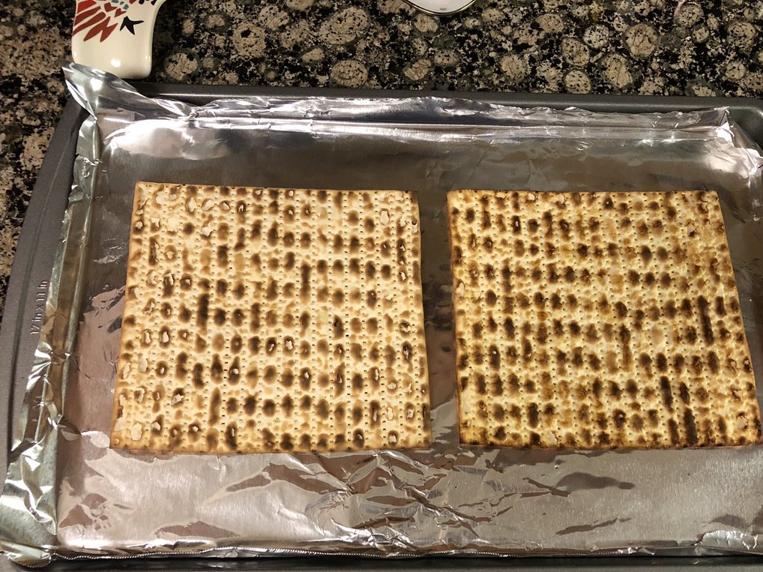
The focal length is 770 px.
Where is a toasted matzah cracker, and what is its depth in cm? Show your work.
Location: (270, 323)
Endpoints: (122, 323), (422, 320)
Size in the image = √((422 − 122)² + (323 − 320)²) = 300 px
True size ≈ 17.3 cm
Depth = focal length × true size ÷ size in the image = 770 × 17.3 ÷ 300 = 44.4 cm
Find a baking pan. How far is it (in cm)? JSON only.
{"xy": [464, 570], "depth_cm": 41.3}
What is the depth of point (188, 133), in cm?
48.2
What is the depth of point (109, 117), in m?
0.47
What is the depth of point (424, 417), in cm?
43.8
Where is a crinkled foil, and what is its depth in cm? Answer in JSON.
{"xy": [412, 481], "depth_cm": 43.4}
